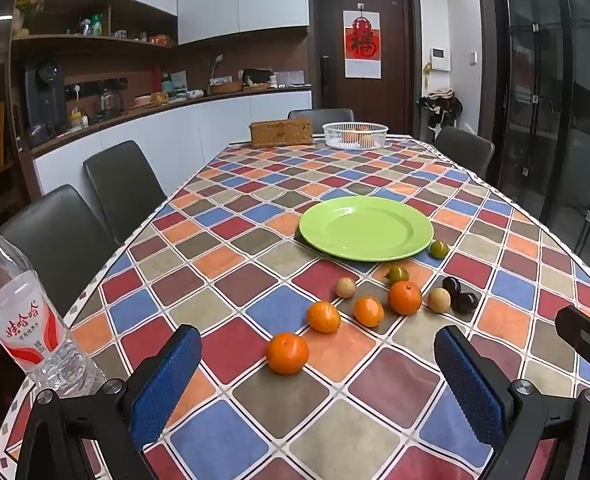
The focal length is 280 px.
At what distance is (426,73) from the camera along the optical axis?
1984 mm

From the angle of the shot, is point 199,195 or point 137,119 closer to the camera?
point 199,195

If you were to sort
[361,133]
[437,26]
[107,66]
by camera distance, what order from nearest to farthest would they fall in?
1. [361,133]
2. [107,66]
3. [437,26]

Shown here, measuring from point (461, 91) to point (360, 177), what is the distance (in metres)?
1.95

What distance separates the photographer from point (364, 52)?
2.10m

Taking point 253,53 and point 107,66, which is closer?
point 107,66

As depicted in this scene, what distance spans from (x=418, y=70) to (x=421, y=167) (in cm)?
187.5

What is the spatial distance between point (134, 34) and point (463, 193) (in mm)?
2332

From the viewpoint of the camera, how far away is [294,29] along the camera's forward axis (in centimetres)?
173.3

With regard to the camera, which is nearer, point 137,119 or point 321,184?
point 321,184

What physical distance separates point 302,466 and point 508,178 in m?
2.17

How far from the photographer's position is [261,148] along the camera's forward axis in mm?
1114

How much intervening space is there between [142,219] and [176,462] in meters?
1.09

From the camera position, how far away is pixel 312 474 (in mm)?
160

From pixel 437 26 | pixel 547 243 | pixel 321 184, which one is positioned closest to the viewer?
pixel 547 243

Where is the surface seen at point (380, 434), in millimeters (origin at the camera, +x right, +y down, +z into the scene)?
(66, 158, 183)

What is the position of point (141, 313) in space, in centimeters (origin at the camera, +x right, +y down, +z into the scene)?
(-20.5, 9.5, 32.8)

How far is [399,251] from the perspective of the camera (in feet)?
1.26

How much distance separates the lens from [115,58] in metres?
1.35

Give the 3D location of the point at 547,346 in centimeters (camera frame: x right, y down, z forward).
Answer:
(28.9, 12.3, 21.2)

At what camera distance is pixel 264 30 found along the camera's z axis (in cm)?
167.6

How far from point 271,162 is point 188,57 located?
190.1 centimetres

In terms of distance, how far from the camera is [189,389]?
23.4 centimetres
